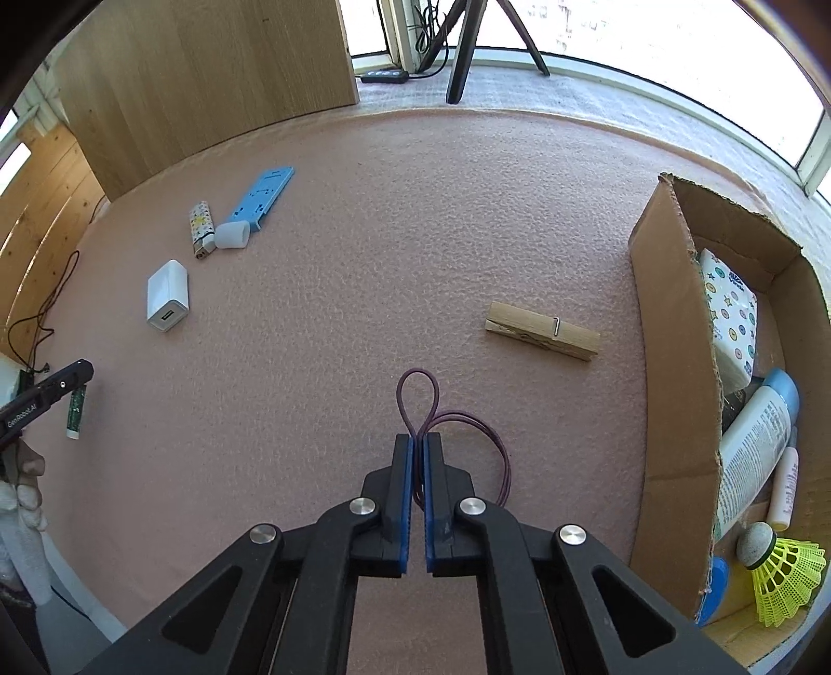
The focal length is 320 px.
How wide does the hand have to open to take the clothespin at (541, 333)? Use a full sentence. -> For the clothespin at (541, 333), the width is 1.6 centimeters.
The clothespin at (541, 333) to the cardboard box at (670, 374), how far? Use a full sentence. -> A string stretched from the clothespin at (541, 333) to the cardboard box at (670, 374) would measure 6.9 centimeters.
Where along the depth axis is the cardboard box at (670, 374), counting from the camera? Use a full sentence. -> The cardboard box at (670, 374) is at a depth of 11.4 centimeters.
